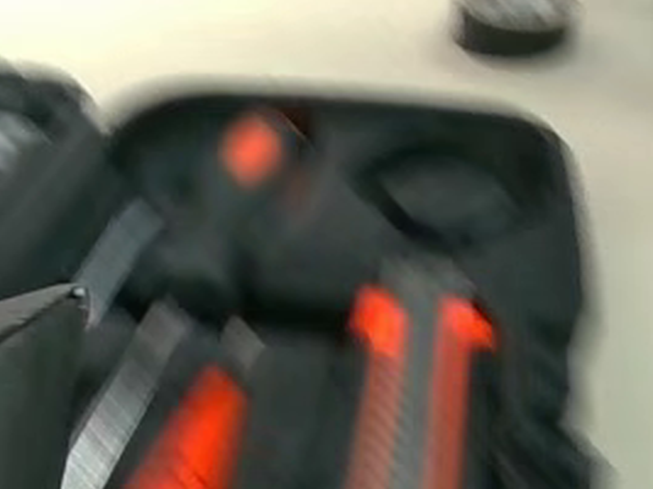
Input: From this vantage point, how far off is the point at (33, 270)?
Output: 23.9 cm
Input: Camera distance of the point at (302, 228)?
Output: 25.3 cm
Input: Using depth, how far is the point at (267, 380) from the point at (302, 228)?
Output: 5.6 cm
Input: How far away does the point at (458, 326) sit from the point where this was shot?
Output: 22.7 cm
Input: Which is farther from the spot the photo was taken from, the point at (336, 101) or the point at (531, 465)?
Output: the point at (336, 101)
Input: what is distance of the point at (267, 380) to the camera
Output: 20.8 cm
